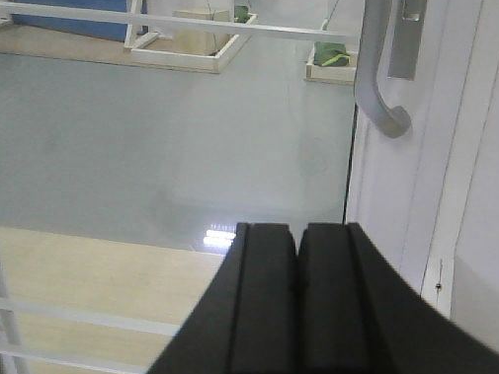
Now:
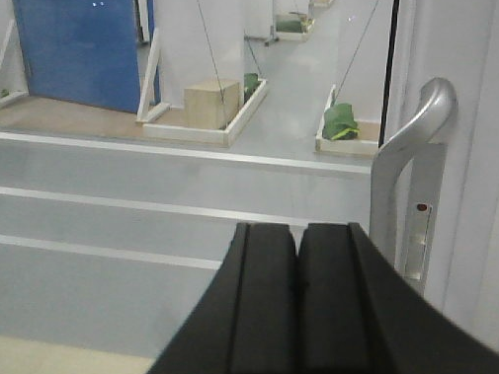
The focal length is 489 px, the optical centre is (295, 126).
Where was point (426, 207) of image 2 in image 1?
out of view
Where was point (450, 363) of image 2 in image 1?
on the gripper
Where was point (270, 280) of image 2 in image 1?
on the gripper
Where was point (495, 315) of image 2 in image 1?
[492, 58]
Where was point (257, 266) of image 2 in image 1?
on the gripper
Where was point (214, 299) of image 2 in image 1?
on the gripper
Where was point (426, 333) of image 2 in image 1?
on the gripper
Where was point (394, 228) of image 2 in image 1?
out of view
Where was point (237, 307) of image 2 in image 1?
on the gripper
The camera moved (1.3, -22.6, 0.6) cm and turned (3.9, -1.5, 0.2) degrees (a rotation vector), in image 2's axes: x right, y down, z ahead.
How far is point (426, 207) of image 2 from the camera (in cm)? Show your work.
In image 1: out of view, so can't triangulate
Depth ~ 45.4 cm
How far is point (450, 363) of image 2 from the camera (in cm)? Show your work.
In image 1: it moves with the camera, so can't triangulate
Depth ~ 6.9 cm
